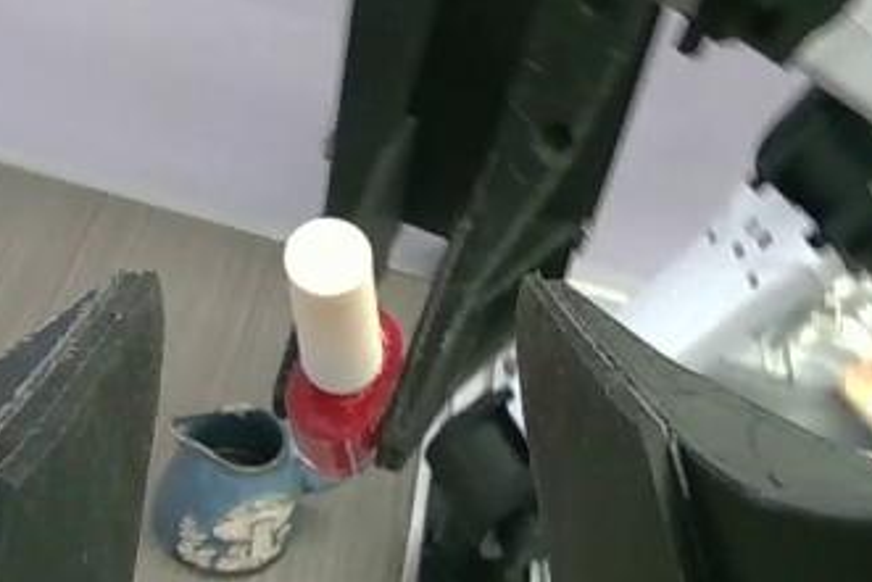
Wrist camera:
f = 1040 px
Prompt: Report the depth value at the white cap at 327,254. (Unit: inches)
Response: Approximately 7.2 in

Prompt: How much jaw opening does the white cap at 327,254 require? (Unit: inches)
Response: Approximately 0.6 in

